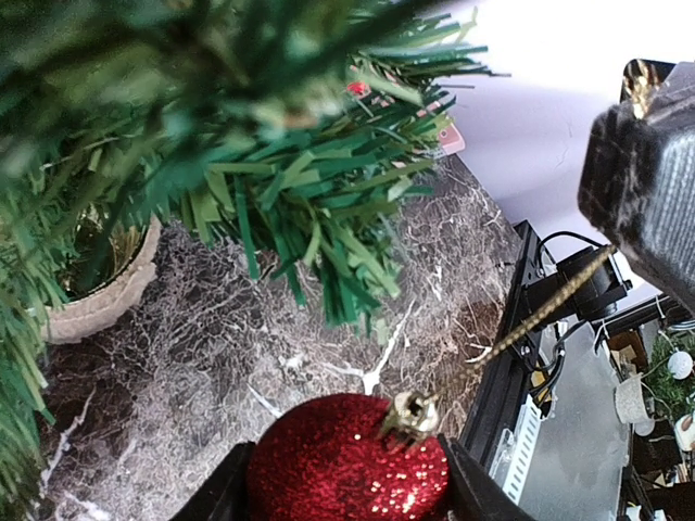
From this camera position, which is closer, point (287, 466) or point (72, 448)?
point (287, 466)

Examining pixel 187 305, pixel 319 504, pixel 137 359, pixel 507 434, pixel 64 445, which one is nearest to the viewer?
pixel 319 504

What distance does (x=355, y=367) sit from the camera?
0.28m

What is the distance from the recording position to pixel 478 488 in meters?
0.06

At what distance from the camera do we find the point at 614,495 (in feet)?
1.49

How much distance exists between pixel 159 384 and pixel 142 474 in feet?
0.18

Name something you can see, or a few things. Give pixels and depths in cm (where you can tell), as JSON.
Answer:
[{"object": "red glitter ball", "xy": [348, 465], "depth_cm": 6.5}, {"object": "gold string", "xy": [538, 317]}]

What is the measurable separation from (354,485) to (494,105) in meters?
0.63

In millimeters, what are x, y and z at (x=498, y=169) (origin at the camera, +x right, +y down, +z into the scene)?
(285, -163, 606)

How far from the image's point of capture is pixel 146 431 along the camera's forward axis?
6.88 inches

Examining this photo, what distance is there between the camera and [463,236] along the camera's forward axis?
1.486 feet

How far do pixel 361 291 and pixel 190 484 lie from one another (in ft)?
0.60

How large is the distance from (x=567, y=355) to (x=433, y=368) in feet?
1.12

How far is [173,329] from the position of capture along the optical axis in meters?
0.21

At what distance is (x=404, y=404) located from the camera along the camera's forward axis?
6.8 cm

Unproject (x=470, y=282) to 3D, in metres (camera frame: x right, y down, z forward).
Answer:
(0.156, 0.025, 0.420)

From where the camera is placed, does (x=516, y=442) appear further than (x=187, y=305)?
Yes

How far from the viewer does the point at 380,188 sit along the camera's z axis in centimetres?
7.0
